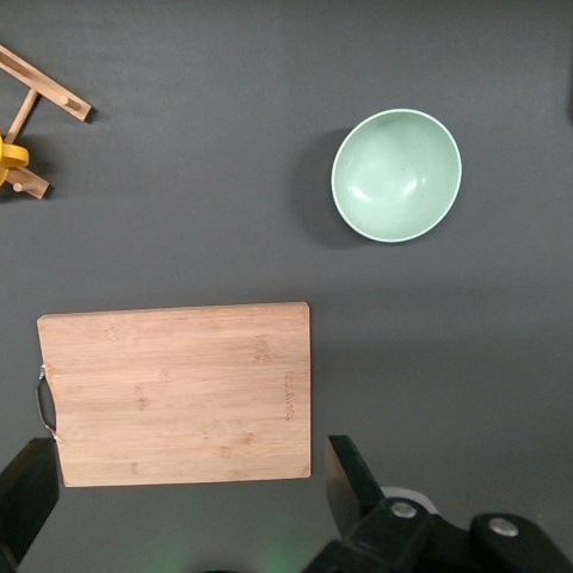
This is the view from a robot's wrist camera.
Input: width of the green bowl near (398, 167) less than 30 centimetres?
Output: Yes
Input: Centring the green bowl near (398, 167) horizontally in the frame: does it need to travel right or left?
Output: Left
